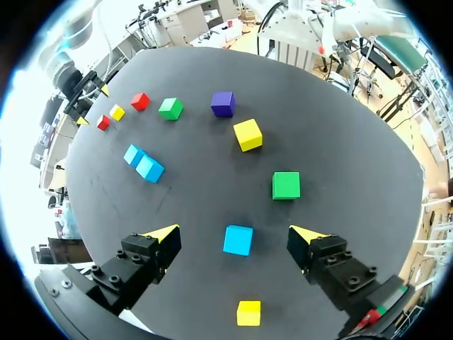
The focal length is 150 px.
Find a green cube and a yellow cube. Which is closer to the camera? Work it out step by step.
Green cube: at (285, 182), depth ≈ 16.8 cm
Yellow cube: at (249, 136), depth ≈ 18.9 cm
Comparison: 16.8 < 18.9
Answer: green cube
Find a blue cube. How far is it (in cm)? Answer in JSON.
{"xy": [238, 236], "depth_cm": 16.1}
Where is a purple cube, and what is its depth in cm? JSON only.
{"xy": [222, 104], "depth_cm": 20.8}
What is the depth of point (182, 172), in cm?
22.4
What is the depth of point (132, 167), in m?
0.25
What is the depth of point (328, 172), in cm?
18.8
